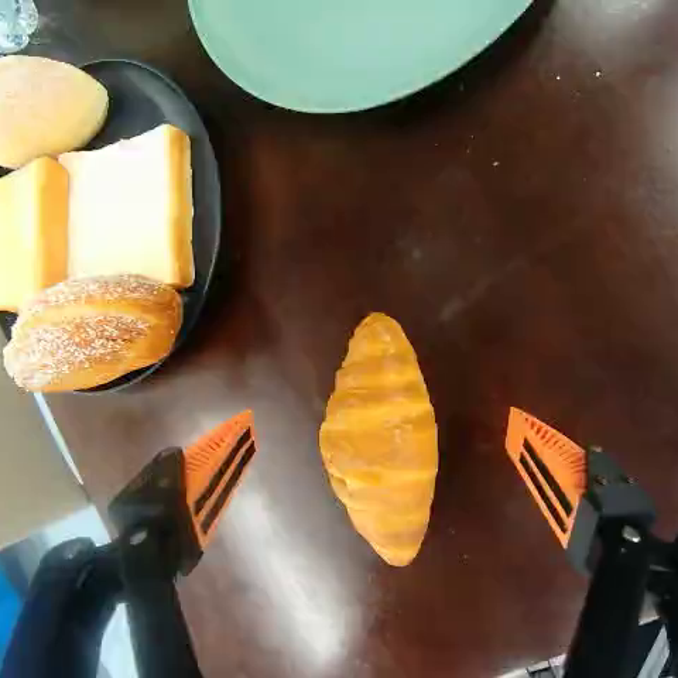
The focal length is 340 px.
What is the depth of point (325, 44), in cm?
21.2
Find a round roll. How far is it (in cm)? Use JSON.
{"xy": [89, 331], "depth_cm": 19.1}
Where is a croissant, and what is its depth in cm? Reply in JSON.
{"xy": [377, 431], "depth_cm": 17.2}
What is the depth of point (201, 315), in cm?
24.8
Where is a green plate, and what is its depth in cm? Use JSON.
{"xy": [305, 55], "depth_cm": 21.5}
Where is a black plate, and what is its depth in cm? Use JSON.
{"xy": [146, 99], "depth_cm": 24.6}
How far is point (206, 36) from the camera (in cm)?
22.1
